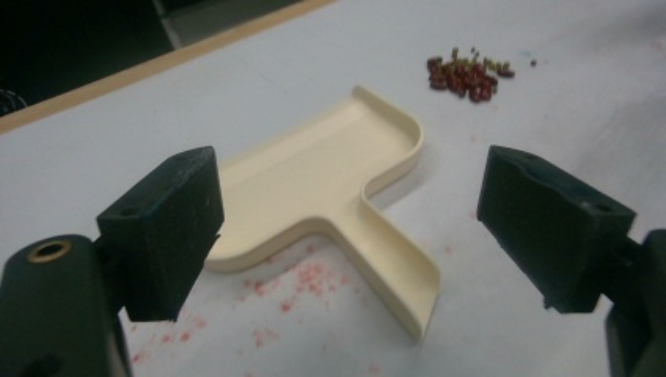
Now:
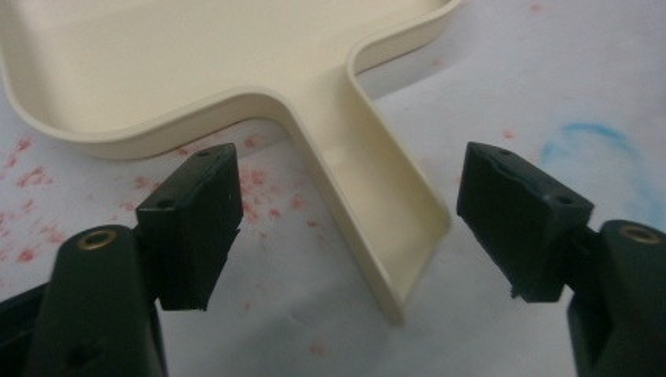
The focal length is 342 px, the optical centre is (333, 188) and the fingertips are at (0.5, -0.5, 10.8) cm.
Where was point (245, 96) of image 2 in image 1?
[305, 221]
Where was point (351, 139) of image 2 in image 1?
[372, 235]
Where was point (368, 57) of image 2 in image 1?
[373, 186]
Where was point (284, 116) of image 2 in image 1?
[329, 228]
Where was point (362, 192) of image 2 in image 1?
[385, 266]
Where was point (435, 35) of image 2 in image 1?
[413, 166]
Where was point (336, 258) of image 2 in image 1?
[375, 308]
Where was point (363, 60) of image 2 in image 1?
[370, 189]
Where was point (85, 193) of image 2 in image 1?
[215, 295]
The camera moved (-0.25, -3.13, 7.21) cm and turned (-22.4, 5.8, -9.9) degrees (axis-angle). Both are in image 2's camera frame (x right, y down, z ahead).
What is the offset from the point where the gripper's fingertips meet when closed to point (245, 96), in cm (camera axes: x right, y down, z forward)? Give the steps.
In image 1: (305, 221)
Lens distortion: small
Corrected for the turn = (305, 221) rotated by (22.4, -5.8, 9.9) degrees = (274, 75)
Disparity in x = 274 - 245 = 29 px
Pixels from centre = 274 - 333 = -59 px
Depth = (focal length * move right - pixels from centre * move ahead) / disparity = (342 * (-0.25) - (-59) * 7.21) / 29 = (-85.5 - (-425.39)) / 29 = 339.89 / 29 = 11.7 cm
Right of the camera = (x - centre x) * depth / focal length = (245 - 333) * 11.7 / 342 = -3.0 cm
Down from the camera = (y - centre y) * depth / focal length = (96 - 188) * 11.7 / 342 = -3.1 cm
From the fingertips = (right, down, depth) - fingertips = (-3.0, -3.1, 11.7) - (0.5, -0.5, 10.8) = (-3.5, -2.6, 0.9) cm
Between the fingers? no
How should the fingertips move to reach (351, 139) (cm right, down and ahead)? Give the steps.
In image 1: (372, 235)
Lens distortion: small
Corrected for the turn = (372, 235) rotated by (22.4, -5.8, 9.9) degrees = (340, 103)
Disparity in y = 103 - 139 = -36 px
Pixels from centre = 103 - 188 = -85 px
Depth = (focal length * move down - pixels from centre * move ahead) / disparity = (342 * (-3.13) - (-85) * 7.21) / (-36) = (-1070.46 - (-612.85)) / (-36) = -457.61 / (-36) = 12.7 cm
Right of the camera = (x - centre x) * depth / focal length = (351 - 333) * 12.7 / 342 = 0.7 cm
Down from the camera = (y - centre y) * depth / focal length = (139 - 188) * 12.7 / 342 = -1.8 cm
From the fingertips = (right, down, depth) - fingertips = (0.7, -1.8, 12.7) - (0.5, -0.5, 10.8) = (0.2, -1.3, 1.9) cm
Between the fingers? no
